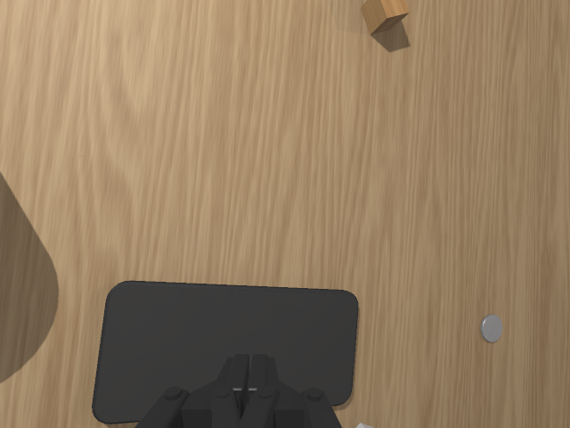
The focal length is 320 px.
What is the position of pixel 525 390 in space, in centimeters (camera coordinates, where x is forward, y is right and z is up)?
(26.6, 19.8, -14.5)

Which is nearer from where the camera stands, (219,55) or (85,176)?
(85,176)

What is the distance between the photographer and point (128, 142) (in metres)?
0.178

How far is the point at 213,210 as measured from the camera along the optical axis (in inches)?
7.54

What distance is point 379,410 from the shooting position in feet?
0.728

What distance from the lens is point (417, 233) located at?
238mm

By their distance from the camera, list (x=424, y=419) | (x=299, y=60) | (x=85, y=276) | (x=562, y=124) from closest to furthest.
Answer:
1. (x=85, y=276)
2. (x=299, y=60)
3. (x=424, y=419)
4. (x=562, y=124)

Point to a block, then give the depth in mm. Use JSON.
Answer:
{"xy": [383, 14], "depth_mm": 214}

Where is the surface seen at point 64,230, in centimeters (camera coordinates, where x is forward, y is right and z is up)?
(16.7, -11.5, -0.9)

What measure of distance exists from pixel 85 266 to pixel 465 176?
26.8 cm

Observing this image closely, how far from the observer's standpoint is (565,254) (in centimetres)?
28.7

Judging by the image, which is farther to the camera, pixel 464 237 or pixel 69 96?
pixel 464 237

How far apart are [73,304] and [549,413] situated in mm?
372

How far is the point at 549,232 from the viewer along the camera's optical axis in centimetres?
28.2

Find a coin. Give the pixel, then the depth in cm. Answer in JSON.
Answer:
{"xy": [491, 328], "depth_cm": 25.4}

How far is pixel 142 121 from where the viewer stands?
7.12 inches

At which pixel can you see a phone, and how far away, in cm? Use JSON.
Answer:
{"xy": [212, 329], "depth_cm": 18.1}

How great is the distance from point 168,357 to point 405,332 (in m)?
0.160

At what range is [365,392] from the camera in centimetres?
21.9

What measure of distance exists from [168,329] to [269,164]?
112mm
